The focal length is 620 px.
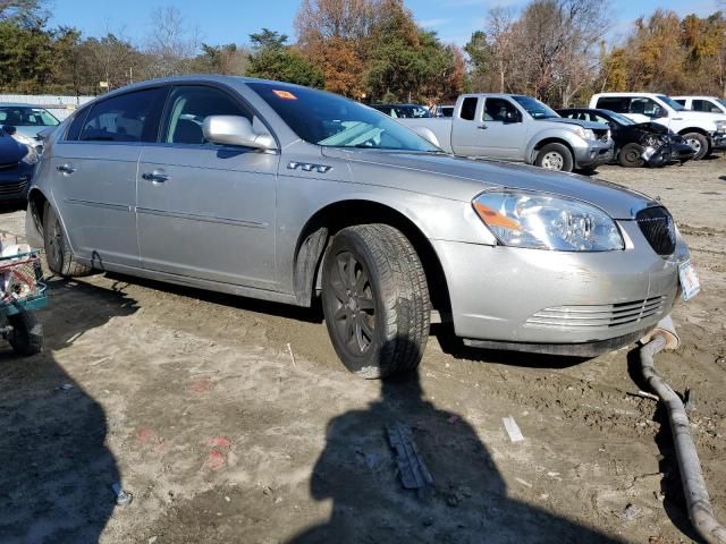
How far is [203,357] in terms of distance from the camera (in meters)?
3.61

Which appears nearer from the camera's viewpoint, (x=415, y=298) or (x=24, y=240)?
(x=415, y=298)

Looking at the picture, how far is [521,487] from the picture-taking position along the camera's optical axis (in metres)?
2.40

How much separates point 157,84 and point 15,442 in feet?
8.53

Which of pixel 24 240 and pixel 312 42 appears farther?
pixel 312 42

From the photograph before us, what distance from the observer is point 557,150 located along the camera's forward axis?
13328 millimetres

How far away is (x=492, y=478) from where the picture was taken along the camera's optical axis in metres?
2.46

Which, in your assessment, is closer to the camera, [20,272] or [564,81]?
[20,272]

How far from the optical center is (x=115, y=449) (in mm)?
2621

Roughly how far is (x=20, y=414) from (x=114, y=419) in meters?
0.45

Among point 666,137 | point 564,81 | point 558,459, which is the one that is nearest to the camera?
point 558,459

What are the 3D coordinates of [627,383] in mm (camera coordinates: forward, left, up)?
(3352, -1425, -601)

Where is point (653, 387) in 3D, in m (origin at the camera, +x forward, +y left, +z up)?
(3.12, -1.46, -0.58)

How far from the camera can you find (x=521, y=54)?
133 feet

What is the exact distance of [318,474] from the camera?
8.08 feet

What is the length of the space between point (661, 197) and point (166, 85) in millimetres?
9256

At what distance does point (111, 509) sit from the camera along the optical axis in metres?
2.23

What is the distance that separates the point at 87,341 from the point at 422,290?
217 centimetres

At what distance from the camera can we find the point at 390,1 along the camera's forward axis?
195ft

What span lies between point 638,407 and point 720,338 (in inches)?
52.0

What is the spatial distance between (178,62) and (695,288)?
42.2 metres

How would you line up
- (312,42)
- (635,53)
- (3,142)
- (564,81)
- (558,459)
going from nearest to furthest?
(558,459), (3,142), (564,81), (635,53), (312,42)

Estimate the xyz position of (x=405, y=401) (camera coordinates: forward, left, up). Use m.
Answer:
(3.09, -0.21, -0.64)
